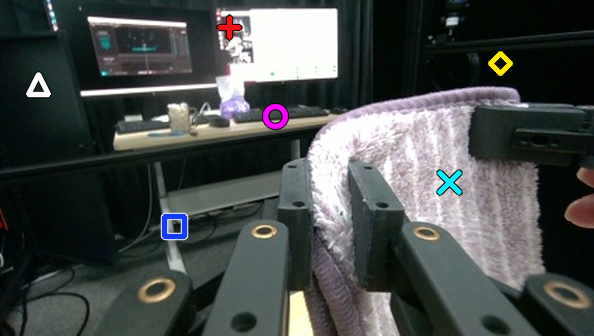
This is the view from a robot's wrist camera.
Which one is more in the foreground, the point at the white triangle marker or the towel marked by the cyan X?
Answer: The towel marked by the cyan X
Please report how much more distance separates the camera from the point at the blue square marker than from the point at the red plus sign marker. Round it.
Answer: 52 cm
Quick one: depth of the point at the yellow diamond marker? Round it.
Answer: 113 cm
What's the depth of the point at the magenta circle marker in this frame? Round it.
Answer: 139 cm
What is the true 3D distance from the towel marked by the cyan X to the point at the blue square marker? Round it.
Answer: 206 cm
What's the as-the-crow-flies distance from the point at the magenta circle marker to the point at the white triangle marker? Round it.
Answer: 95 cm
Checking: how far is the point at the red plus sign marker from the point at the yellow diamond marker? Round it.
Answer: 117 cm
